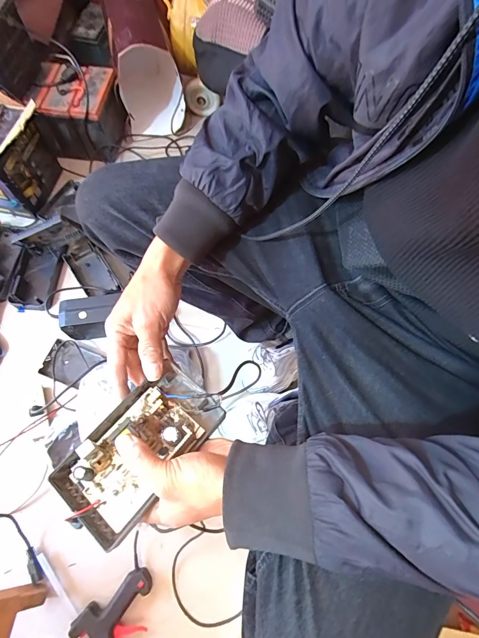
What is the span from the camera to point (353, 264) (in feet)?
1.25

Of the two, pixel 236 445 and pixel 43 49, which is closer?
pixel 236 445

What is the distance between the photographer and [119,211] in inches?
17.04

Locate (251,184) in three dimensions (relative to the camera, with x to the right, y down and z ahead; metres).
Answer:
(0.012, -0.146, 0.369)

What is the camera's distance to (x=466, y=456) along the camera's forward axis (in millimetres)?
260

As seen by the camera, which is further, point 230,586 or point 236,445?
point 230,586

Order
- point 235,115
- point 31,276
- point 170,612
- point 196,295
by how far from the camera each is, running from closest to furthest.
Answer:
point 235,115, point 196,295, point 170,612, point 31,276

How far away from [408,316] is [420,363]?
5.1 cm

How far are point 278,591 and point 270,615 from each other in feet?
0.06

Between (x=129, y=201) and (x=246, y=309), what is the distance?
0.26 m

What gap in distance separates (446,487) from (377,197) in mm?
232

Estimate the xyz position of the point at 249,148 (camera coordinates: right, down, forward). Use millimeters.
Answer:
(10, -182, 363)

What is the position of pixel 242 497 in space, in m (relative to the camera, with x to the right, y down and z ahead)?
(0.002, 0.149, 0.287)

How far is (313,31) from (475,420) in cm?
39.3

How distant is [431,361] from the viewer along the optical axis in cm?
37.3

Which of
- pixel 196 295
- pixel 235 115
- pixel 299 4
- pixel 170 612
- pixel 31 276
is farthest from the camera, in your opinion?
pixel 31 276

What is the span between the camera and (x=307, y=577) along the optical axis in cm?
28.3

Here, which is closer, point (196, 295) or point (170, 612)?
point (196, 295)

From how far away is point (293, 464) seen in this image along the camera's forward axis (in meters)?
0.30

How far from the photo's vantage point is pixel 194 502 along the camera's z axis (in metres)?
0.30

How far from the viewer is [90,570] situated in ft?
2.19

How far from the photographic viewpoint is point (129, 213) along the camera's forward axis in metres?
0.44

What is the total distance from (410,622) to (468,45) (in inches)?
14.99
